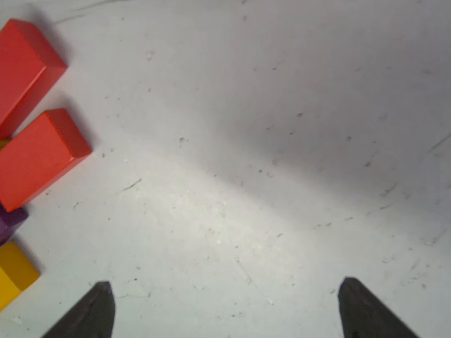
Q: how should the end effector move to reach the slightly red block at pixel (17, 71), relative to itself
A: left: 106 mm, up: 53 mm, forward: 78 mm
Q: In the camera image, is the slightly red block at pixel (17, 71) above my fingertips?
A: yes
